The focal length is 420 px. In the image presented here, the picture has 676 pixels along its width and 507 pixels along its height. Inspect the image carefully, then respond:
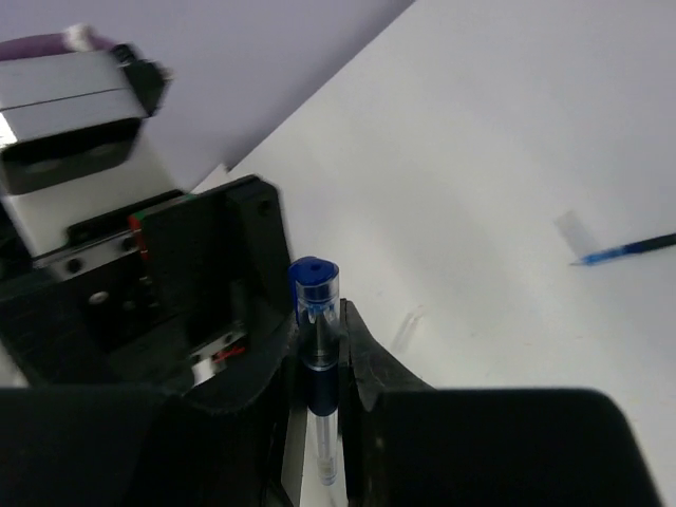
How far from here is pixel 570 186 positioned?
0.362 meters

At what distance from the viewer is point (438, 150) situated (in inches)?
17.84

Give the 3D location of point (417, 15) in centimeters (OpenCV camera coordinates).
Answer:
(10.3, -32.1, 55.0)

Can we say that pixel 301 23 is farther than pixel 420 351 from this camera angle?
Yes

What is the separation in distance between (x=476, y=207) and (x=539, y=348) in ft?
0.471

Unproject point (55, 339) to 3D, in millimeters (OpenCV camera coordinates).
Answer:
(-96, 28, 139)

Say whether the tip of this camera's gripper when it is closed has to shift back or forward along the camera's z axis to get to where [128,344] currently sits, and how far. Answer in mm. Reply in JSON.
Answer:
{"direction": "forward", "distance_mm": 28}

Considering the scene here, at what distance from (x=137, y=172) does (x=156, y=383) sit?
95mm

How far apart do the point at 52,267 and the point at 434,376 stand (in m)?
0.306

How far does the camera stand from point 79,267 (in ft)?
0.514

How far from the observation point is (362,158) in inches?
20.12

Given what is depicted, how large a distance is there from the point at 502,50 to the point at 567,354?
331 millimetres

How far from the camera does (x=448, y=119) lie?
0.461 metres

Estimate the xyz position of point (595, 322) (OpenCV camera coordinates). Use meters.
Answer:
(0.195, 0.051, 0.316)

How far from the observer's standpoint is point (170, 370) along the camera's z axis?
0.194 meters

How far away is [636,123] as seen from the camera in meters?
0.351

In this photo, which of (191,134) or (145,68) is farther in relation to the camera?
(191,134)

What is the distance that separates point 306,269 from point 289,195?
1.523 ft

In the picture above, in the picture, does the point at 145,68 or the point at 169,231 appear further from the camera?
the point at 169,231

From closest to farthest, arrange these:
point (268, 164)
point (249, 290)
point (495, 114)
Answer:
point (249, 290), point (495, 114), point (268, 164)

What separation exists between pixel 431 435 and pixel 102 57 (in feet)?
0.495

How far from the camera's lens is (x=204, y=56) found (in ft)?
1.782

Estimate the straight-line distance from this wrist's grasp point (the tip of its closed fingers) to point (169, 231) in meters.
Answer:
0.074

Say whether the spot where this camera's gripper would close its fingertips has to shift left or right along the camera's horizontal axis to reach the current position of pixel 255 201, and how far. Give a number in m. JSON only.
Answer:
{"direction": "left", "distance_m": 0.032}

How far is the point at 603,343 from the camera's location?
1.012ft

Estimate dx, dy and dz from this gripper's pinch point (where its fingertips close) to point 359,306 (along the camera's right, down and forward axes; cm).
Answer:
(2.6, 3.3, 28.9)

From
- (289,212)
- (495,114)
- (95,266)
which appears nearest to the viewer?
(95,266)
